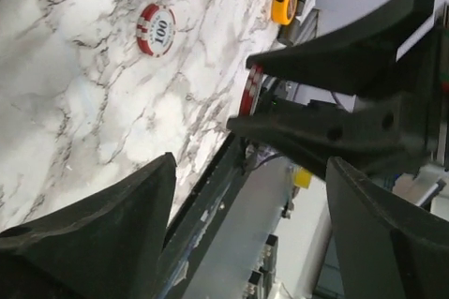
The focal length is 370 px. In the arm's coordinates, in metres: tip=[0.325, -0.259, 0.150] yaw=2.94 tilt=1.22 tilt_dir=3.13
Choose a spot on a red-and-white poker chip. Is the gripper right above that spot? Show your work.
Red-and-white poker chip: at (156, 25)
Spot straight below the gripper: (8, 98)
Offset right in the image ≈ 0.117 m
Offset up in the image ≈ -0.013 m, ignoring height (the point only appears above the landing spot because of the viewpoint)
Image right, in the arm's axes = (cos(yaw), sin(yaw)) = (cos(2.94), sin(2.94)) = (-0.980, 0.200)
Image up, in the arm's axes = (-sin(yaw), cos(yaw)) = (-0.200, -0.980)
Move = offset right * image right + offset up * image up = 0.117 * (-0.980, 0.200) + (-0.013) * (-0.200, -0.980) = (-0.112, 0.036) m
Goal = tip + move = (0.325, -0.259) + (-0.112, 0.036) = (0.213, -0.223) m
Length of the move = sqrt((-0.112)^2 + 0.036^2) = 0.118 m
Lined up (within 0.02 m)? 0.118 >= 0.02, so no
